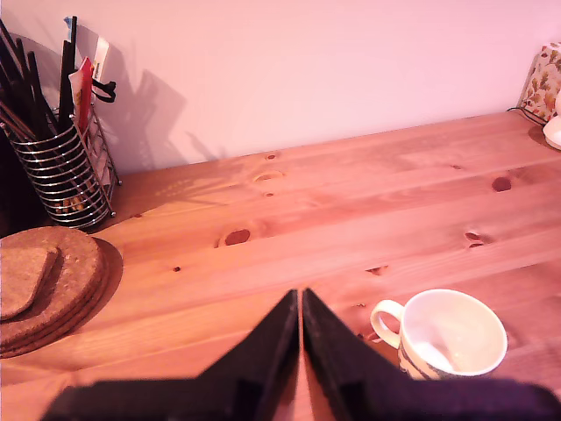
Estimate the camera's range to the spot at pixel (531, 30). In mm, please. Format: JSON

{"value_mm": 744}

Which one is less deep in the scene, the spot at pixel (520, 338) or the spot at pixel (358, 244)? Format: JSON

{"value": "spot at pixel (520, 338)"}

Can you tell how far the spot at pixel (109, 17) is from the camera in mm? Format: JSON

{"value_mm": 545}

